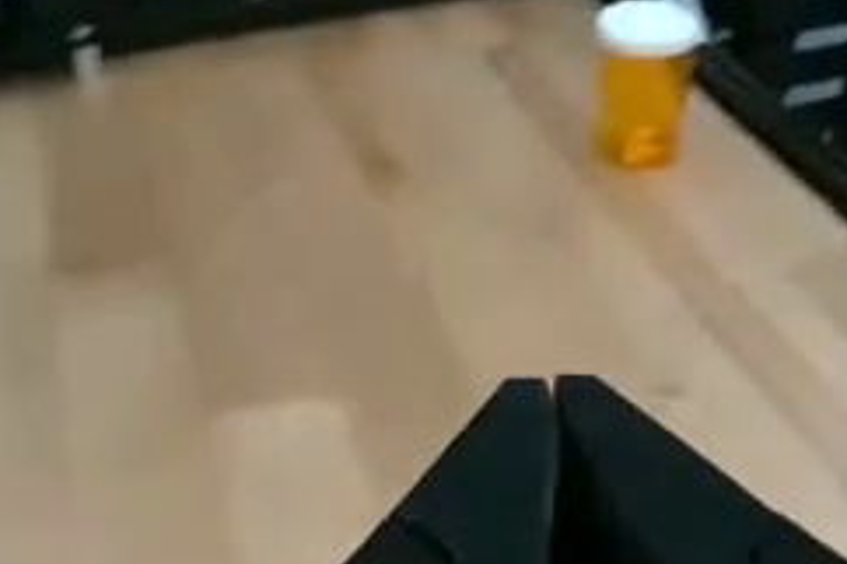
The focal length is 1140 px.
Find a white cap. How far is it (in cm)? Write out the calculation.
Pixel: (645, 29)
Endpoints: (600, 29), (705, 29)
Apparent span = 705 - 600 = 105 px
True span ≈ 4.5 cm
Depth = focal length · true span / apparent span = 1140 · 4.5 / 105 = 48.9 cm
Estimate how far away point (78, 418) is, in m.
0.40
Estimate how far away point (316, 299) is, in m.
0.45
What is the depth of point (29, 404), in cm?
40.2
